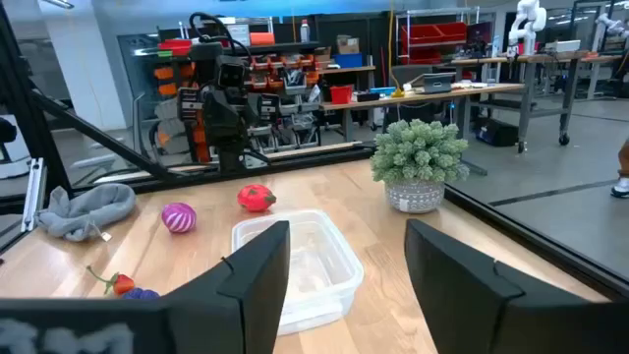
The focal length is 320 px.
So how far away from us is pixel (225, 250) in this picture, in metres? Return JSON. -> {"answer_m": 0.45}
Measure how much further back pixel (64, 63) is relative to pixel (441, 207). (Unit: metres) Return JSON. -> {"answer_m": 3.77}
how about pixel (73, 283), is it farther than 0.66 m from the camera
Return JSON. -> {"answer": false}
